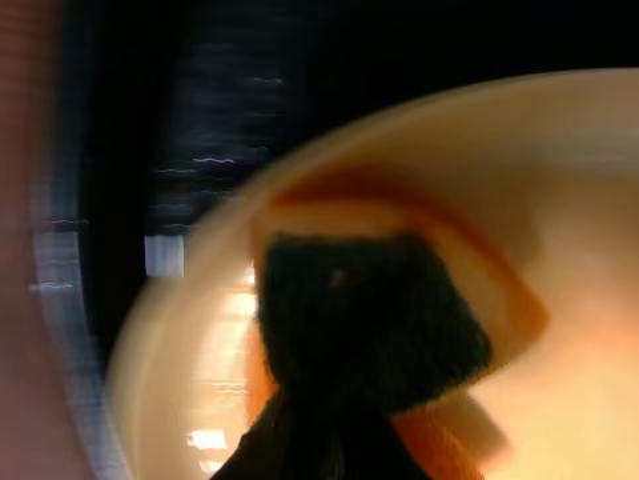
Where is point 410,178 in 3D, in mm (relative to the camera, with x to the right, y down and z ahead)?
(20, -14, 96)

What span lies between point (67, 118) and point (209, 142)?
0.03 meters

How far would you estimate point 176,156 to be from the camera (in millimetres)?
98

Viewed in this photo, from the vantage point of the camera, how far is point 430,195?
9.7 cm

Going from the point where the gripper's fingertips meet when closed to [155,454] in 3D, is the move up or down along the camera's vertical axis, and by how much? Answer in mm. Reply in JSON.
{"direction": "down", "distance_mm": 28}

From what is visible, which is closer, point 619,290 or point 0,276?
point 619,290

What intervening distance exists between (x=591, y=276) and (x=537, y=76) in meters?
0.05

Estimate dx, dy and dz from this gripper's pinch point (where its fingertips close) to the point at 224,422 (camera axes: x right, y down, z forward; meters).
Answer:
(-0.025, 0.014, 0.019)

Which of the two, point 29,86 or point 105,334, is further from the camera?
point 105,334

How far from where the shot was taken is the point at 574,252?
0.318 feet

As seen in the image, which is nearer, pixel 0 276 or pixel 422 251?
pixel 422 251

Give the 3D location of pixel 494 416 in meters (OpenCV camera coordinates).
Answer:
(0.044, 0.045, 0.109)

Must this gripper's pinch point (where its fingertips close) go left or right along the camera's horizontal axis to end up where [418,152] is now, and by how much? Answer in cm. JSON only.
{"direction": "right", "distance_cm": 2.2}

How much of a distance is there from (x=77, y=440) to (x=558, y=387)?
14.0 centimetres

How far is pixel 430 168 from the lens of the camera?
0.310 ft

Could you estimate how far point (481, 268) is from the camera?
9.9 cm

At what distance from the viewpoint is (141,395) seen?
119 mm

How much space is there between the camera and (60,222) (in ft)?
0.35

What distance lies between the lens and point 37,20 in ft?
0.30

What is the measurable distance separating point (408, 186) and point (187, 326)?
0.07m

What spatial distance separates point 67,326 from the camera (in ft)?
0.39

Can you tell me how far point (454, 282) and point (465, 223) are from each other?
0.01 meters

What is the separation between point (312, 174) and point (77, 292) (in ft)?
0.23

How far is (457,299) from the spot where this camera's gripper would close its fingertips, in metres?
0.04

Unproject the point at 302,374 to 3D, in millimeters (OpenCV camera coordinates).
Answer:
(-3, 25, 79)
